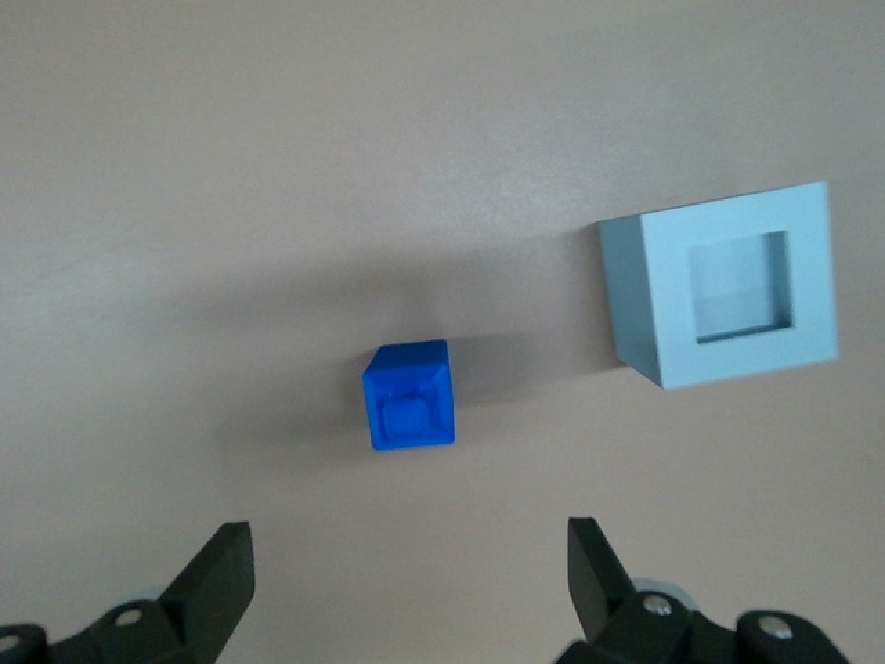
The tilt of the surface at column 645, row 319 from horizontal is 88°.
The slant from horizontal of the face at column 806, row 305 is 1°.
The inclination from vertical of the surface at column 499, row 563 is 90°.
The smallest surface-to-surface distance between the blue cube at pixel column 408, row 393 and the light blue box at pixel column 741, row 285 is 10.2 cm.
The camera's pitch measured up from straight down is 9°.
